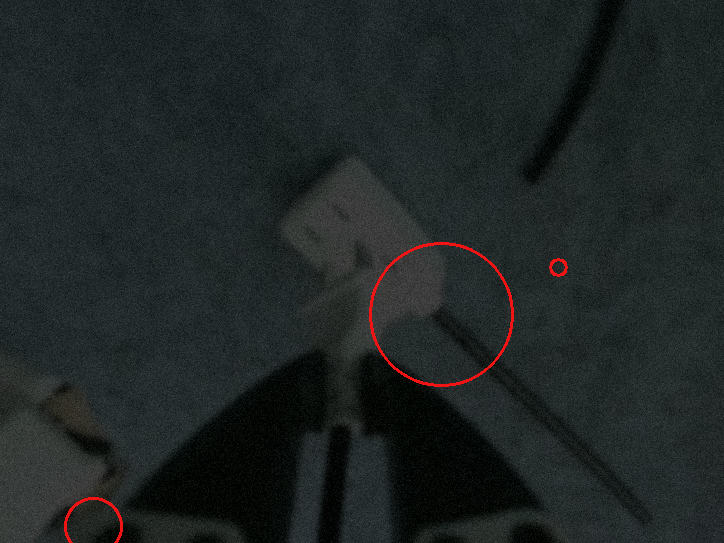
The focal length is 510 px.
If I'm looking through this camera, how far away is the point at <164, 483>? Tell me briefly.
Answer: The range from the camera to the point at <164, 483> is 82 mm.
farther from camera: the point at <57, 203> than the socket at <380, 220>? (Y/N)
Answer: Y
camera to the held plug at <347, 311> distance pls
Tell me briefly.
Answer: The distance from the camera to the held plug at <347, 311> is 132 mm.
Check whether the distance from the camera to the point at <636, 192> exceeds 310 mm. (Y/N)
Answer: N
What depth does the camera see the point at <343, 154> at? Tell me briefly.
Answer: The depth of the point at <343, 154> is 158 mm.
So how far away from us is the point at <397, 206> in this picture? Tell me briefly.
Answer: Measured from the camera, the point at <397, 206> is 157 mm away.
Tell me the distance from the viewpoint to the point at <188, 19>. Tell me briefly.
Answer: The point at <188, 19> appears at a camera distance of 146 mm.
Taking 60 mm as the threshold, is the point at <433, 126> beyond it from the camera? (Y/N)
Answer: Y
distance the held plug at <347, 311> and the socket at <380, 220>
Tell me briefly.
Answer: Between the held plug at <347, 311> and the socket at <380, 220>, the distance is 30 mm.
